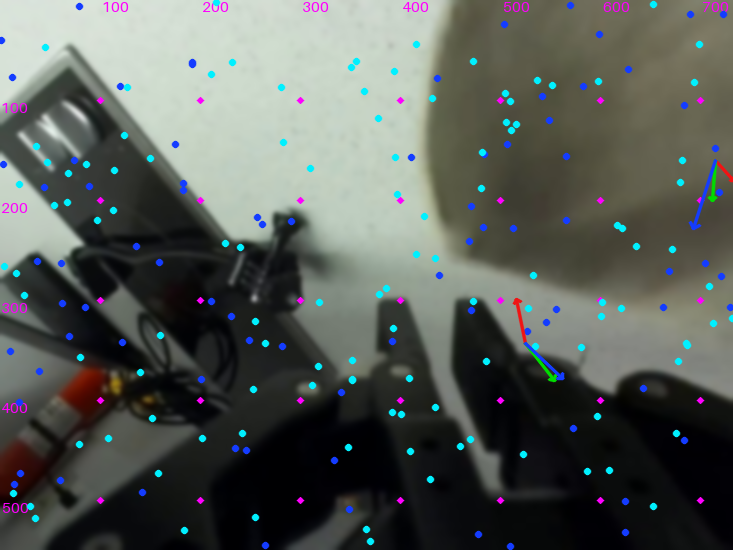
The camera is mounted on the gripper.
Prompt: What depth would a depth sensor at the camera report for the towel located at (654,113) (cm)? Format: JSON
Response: {"value_cm": 22.4}

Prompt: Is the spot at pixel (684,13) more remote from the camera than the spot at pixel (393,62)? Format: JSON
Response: {"value": false}

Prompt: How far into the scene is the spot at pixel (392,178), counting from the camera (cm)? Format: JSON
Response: {"value_cm": 32.9}

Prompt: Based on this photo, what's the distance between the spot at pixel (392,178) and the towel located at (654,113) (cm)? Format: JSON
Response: {"value_cm": 13.3}

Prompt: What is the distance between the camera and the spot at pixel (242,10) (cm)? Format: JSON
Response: {"value_cm": 30.1}

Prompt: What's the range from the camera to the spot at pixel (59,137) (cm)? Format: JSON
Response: {"value_cm": 52.2}

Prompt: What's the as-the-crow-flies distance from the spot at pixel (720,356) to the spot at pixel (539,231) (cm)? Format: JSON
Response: {"value_cm": 8.9}

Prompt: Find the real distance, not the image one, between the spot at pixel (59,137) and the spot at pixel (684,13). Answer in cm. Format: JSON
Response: {"value_cm": 47.5}

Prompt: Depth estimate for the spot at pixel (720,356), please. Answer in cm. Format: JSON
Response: {"value_cm": 28.9}

